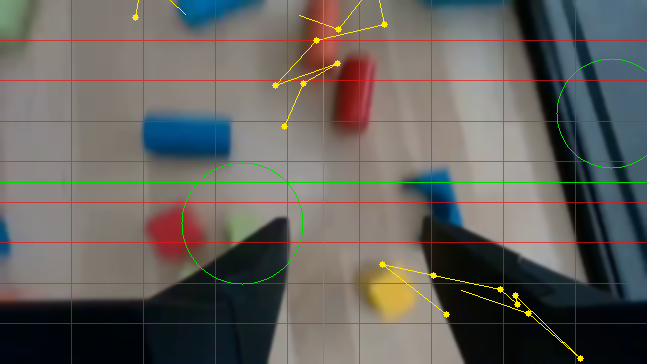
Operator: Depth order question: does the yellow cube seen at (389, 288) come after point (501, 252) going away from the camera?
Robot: Yes
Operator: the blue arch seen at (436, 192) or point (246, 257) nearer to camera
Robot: point (246, 257)
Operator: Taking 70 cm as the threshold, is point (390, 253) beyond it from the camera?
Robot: No
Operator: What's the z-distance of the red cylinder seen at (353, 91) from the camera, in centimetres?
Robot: 27.5
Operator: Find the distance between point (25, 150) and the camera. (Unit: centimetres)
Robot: 24.3
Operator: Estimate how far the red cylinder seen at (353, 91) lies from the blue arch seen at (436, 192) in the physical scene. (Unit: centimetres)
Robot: 11.1
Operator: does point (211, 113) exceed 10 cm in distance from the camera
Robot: Yes
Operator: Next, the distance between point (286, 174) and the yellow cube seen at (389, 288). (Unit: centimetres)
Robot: 12.4
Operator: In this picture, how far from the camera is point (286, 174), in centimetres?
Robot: 27.9
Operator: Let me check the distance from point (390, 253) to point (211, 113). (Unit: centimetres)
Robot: 19.4
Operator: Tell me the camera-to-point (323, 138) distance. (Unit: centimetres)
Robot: 29.1
